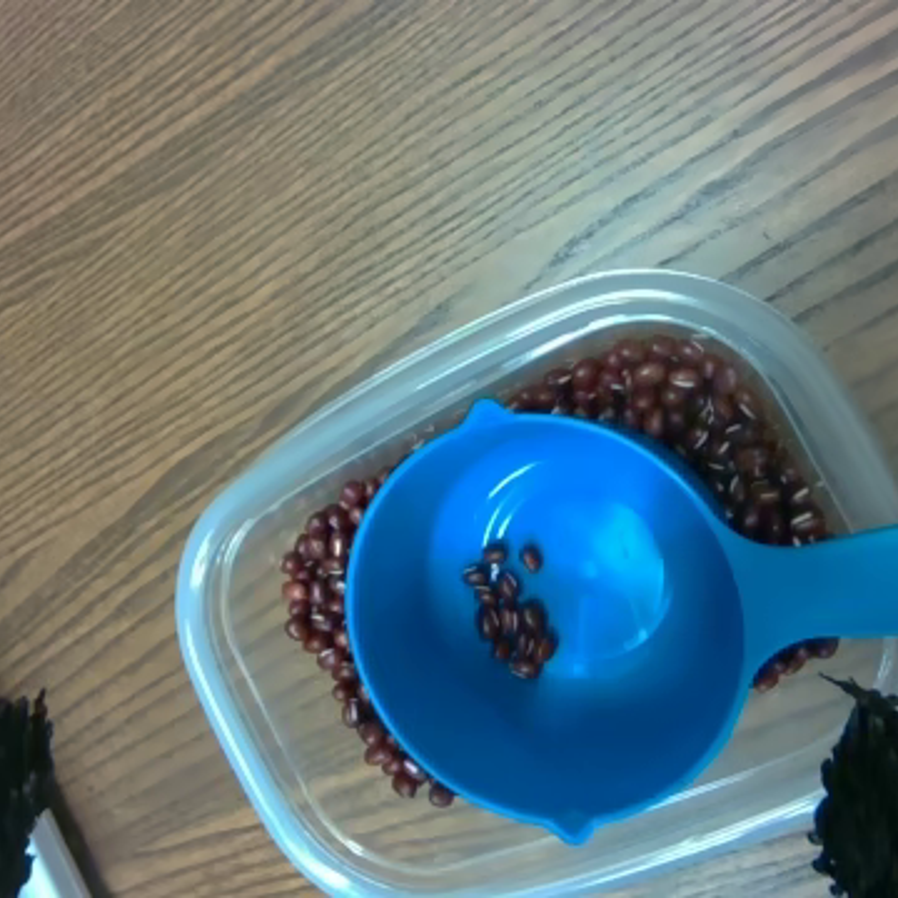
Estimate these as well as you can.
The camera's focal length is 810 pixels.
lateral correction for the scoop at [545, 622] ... right
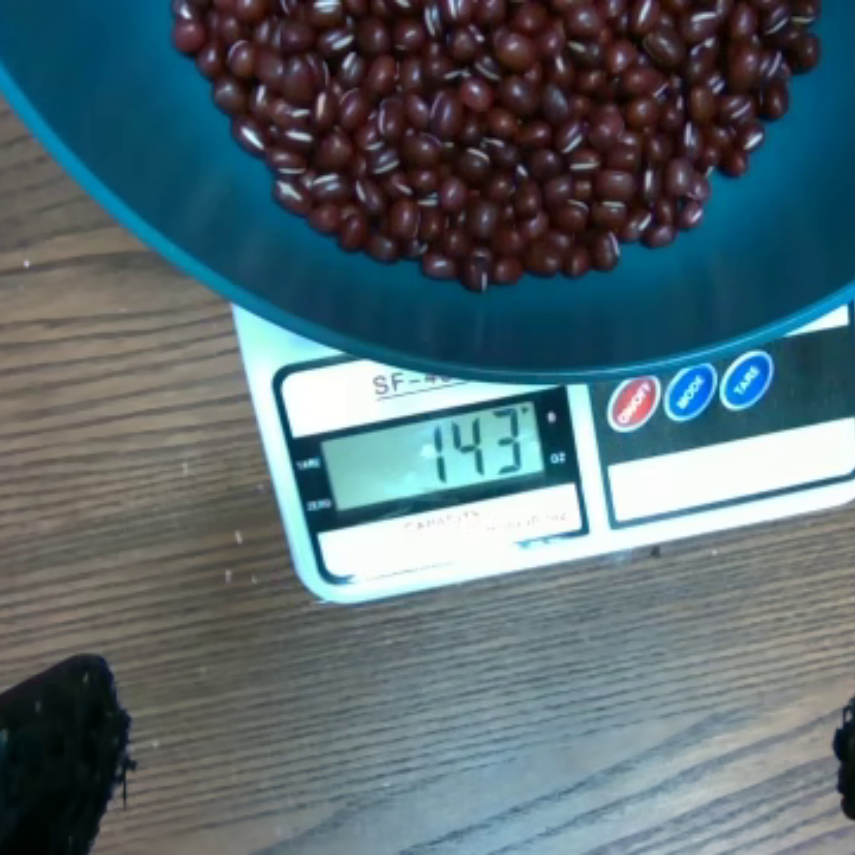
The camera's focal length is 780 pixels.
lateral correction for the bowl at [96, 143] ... left
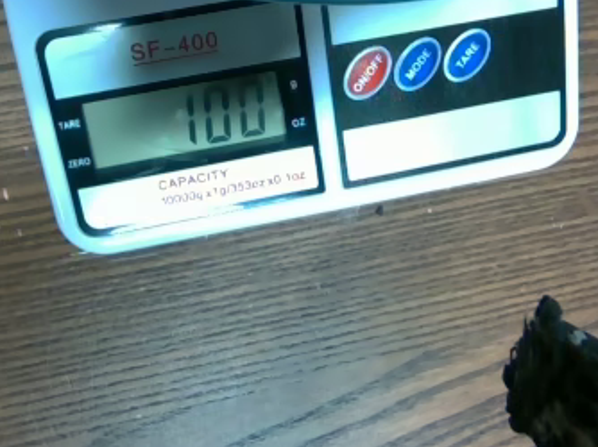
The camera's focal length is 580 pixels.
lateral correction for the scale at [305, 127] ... right
